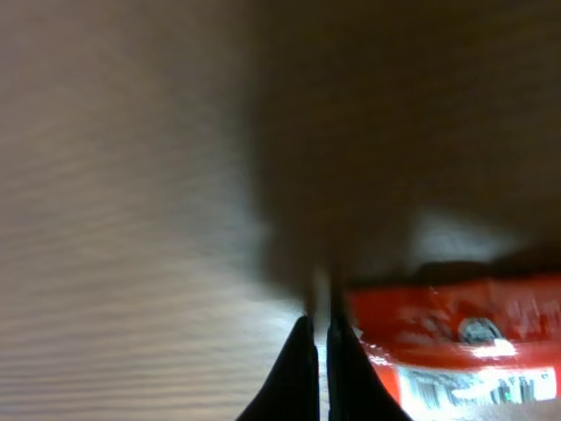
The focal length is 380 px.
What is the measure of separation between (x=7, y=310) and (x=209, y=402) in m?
0.069

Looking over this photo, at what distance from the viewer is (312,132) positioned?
79 millimetres

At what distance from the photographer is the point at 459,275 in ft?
0.268

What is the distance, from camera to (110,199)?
9.8 cm

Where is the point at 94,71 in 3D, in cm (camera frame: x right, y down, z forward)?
(-4.0, -3.0, 8.6)

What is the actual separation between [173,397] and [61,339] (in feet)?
0.128

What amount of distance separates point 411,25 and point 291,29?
2.2 centimetres

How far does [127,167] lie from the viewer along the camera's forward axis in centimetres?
9.3

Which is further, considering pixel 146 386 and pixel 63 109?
pixel 146 386

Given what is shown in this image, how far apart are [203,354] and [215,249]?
0.036 m

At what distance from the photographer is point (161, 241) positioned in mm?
99

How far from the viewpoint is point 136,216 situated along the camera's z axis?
0.322ft

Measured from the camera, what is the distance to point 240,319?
10.2 cm

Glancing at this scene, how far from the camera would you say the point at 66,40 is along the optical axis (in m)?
0.085

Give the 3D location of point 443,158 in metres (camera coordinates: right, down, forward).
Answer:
(0.033, -0.010, 0.073)

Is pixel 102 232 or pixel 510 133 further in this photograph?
pixel 102 232

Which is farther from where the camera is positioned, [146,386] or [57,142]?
[146,386]

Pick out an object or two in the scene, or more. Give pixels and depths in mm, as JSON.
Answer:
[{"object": "red packet", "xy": [505, 340], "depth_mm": 73}]
